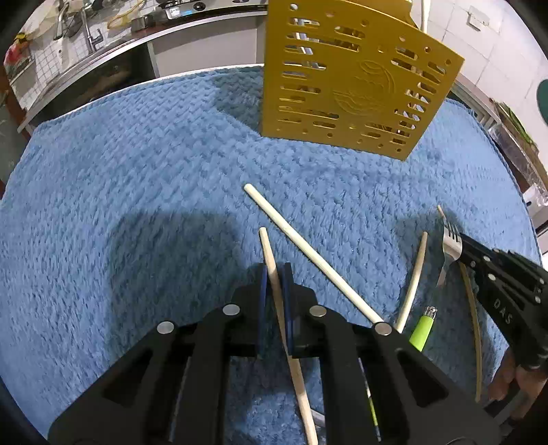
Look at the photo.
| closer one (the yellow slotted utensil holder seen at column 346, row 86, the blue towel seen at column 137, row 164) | yellow slotted utensil holder |
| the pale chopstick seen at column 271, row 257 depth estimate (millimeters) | 127 |
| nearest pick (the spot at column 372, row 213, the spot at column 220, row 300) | spot at column 220, row 300 |
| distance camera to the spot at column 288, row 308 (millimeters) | 80 |
